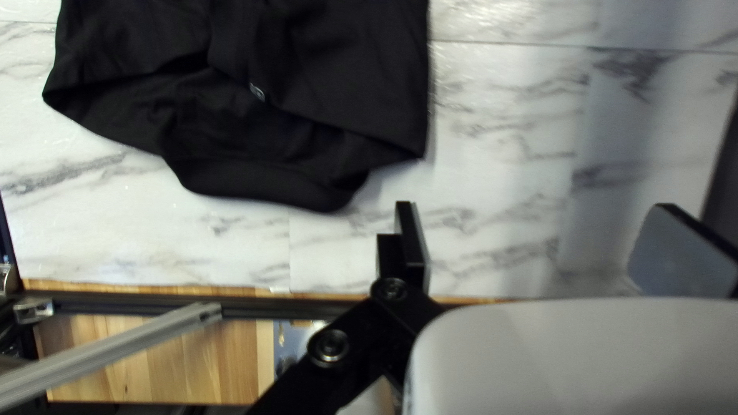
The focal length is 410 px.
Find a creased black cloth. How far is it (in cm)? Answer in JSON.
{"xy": [265, 90], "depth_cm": 37.1}
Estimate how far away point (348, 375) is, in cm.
9.2
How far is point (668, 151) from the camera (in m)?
0.436
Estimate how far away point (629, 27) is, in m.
0.400
